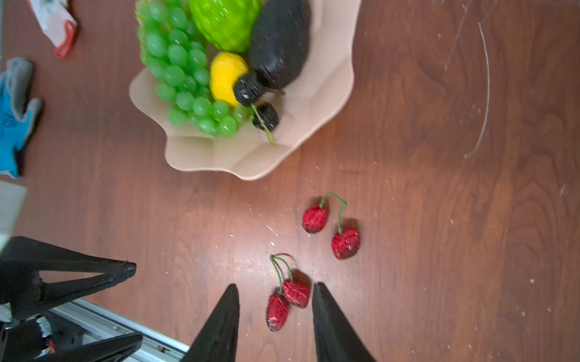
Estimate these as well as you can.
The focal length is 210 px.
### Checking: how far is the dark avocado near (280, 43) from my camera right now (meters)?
Approximately 0.188 m.

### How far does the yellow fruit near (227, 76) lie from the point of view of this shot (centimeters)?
21.1 cm, roughly.

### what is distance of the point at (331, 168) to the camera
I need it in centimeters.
It's roughly 23.9 cm from the lens.

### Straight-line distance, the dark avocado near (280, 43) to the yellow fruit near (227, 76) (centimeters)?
~6.3 cm

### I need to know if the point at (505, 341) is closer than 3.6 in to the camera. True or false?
False

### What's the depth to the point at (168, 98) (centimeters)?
Close to 20.6 cm.

